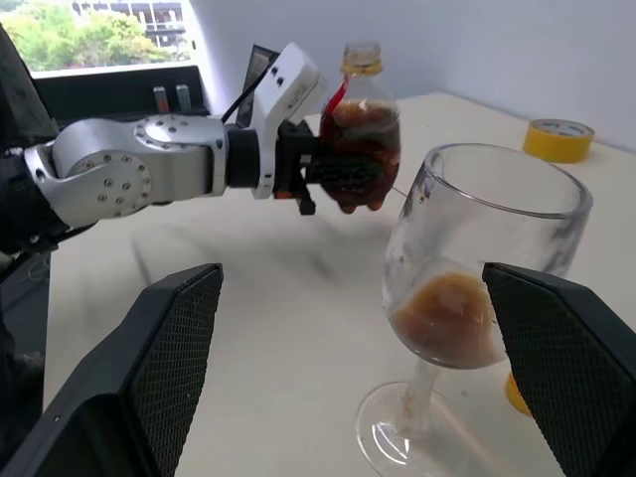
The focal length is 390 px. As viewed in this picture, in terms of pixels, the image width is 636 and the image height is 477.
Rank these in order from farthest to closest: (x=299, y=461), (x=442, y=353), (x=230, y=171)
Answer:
(x=230, y=171) > (x=299, y=461) > (x=442, y=353)

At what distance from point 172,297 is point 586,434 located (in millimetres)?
77

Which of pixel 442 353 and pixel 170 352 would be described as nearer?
pixel 170 352

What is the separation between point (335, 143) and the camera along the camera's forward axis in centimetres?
32.4

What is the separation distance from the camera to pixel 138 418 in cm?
5.9

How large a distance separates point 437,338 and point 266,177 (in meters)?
0.209

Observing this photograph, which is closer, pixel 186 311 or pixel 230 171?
pixel 186 311

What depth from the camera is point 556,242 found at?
0.138 metres

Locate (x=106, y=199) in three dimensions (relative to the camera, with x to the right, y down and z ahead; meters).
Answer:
(-0.152, -0.031, 0.283)

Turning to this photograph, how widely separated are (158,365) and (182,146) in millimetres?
259

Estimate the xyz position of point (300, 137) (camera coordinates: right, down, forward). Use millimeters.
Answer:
(-12, -86, 321)

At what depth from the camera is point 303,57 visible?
28.5 cm

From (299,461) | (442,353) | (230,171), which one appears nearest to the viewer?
(442,353)

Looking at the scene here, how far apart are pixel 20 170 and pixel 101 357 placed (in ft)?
0.902

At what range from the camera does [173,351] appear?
7.0cm

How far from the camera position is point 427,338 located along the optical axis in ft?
0.545

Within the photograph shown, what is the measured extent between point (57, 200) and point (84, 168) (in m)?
0.030

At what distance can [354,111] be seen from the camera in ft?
0.996

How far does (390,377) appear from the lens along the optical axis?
284 millimetres

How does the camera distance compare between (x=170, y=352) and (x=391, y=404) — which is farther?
(x=391, y=404)

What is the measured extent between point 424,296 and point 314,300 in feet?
0.633

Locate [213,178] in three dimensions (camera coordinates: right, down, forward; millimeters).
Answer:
(-83, -52, 318)

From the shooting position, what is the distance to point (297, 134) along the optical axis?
32.1cm
